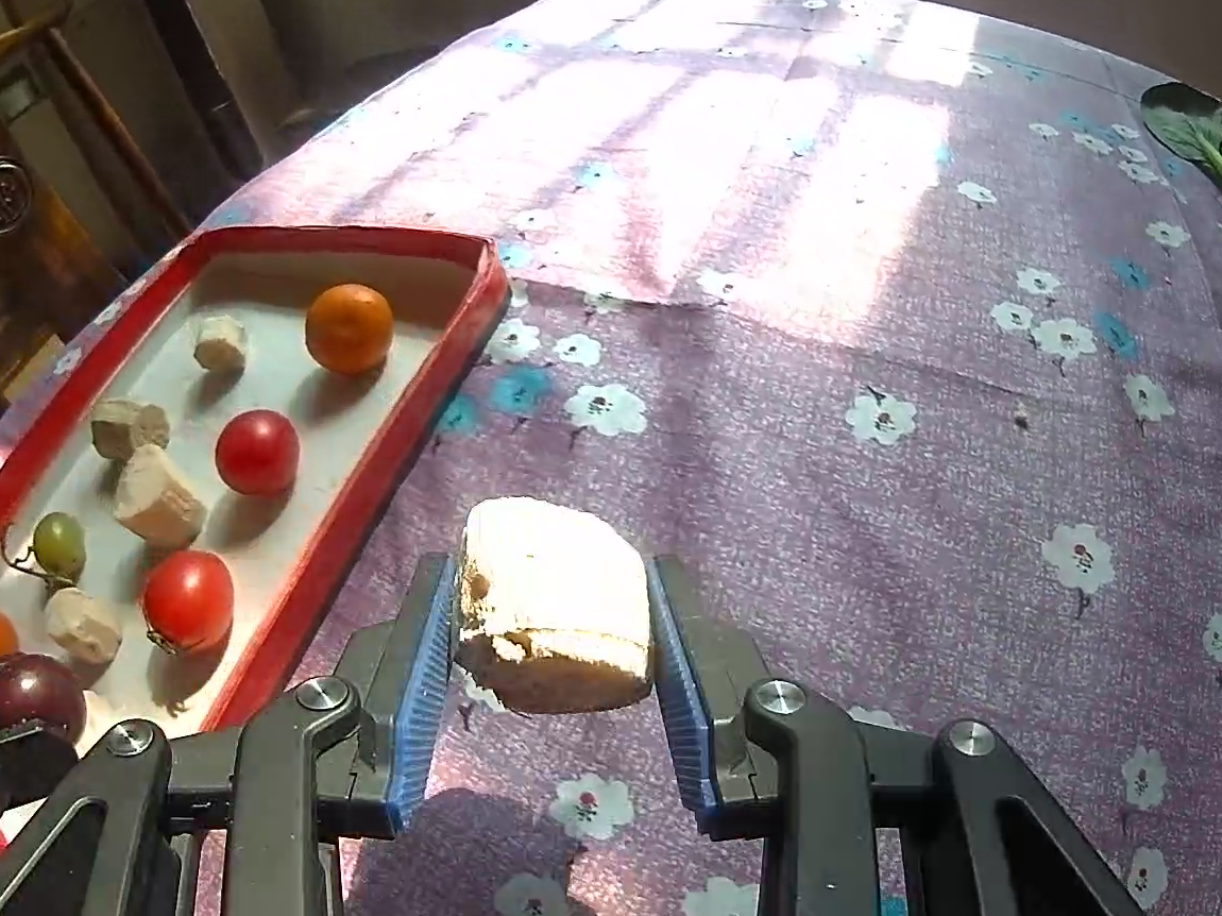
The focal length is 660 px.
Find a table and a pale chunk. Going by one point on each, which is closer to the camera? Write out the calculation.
Table: pixel (919, 386), depth ≈ 19.5 cm
Pale chunk: pixel (554, 607), depth ≈ 9.8 cm
Compare the depths: 9.8 < 19.5
Closer to the camera: pale chunk
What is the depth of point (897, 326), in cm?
21.3
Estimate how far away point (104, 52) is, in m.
1.339
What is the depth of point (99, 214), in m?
1.594
